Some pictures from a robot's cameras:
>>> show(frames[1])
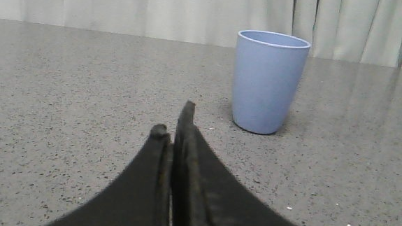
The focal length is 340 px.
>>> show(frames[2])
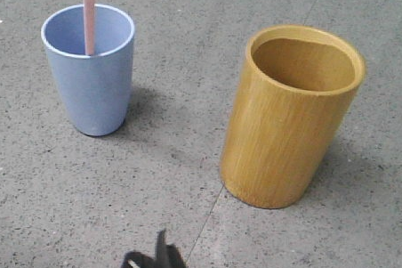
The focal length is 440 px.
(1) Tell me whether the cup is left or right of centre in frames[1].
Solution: Right
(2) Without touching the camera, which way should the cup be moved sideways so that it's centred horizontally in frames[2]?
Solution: Right
